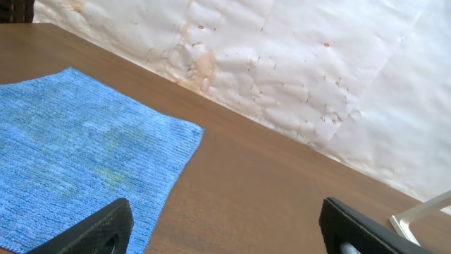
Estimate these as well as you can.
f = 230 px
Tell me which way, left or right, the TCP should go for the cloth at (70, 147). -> left
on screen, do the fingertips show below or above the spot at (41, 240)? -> above
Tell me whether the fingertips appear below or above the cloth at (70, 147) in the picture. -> below
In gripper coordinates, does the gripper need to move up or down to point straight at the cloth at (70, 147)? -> down
